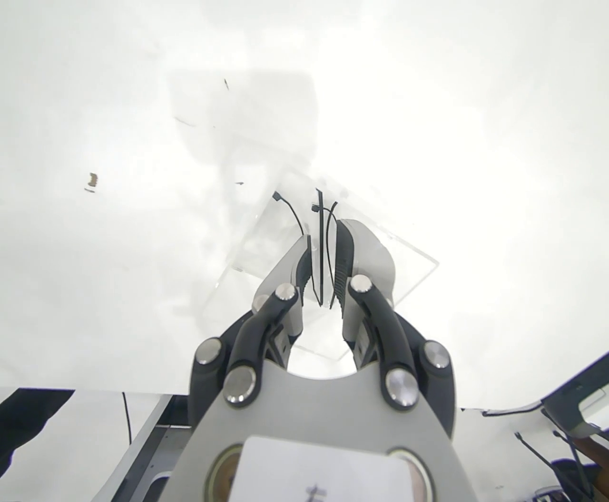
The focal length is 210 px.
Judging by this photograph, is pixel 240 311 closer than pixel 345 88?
No

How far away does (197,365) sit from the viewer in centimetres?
6.7

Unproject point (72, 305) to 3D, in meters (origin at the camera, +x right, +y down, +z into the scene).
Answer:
(-0.178, 0.050, 0.150)

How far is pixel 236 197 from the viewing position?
126mm

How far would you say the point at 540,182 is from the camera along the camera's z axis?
0.140 meters

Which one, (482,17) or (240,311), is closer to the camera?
(482,17)

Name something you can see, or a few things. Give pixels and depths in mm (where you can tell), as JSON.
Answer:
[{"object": "white table", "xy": [452, 119], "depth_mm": 117}, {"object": "black zip tie", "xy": [321, 257]}, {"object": "clear plate", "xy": [409, 266]}]

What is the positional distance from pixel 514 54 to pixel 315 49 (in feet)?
0.325

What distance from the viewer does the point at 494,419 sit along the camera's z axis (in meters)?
1.946

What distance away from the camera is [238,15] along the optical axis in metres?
0.090

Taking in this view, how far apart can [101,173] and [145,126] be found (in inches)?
1.47

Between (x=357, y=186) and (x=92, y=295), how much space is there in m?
0.196

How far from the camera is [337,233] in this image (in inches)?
4.52

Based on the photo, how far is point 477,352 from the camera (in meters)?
0.228

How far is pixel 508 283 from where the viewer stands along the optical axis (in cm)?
18.3

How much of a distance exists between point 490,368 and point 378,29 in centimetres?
33.6

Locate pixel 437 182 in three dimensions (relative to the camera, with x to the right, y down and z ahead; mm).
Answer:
(72, -33, 133)

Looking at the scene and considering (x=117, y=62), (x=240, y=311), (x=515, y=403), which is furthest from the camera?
(x=515, y=403)
